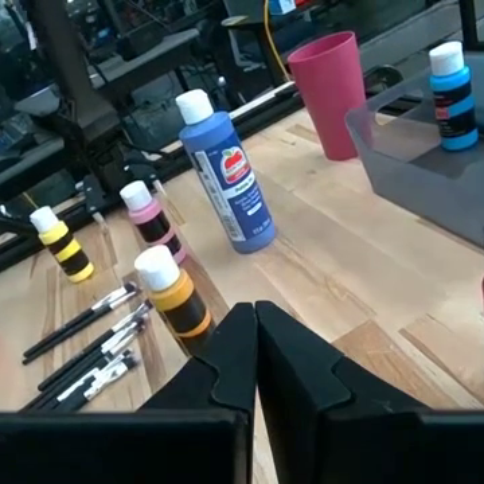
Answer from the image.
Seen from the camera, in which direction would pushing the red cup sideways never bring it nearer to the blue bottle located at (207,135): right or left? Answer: right
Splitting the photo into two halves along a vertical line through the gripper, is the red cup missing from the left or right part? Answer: left
